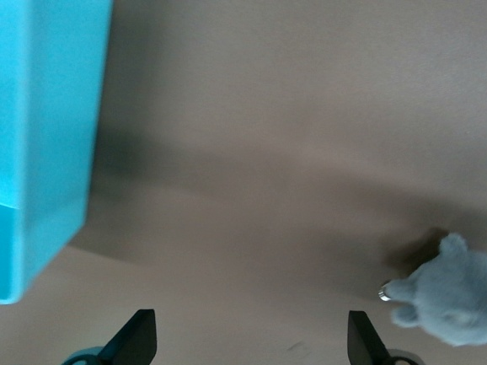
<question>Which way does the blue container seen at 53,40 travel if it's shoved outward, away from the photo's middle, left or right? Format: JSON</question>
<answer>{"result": "left"}</answer>
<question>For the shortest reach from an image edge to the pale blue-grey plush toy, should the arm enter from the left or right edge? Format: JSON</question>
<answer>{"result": "right"}</answer>
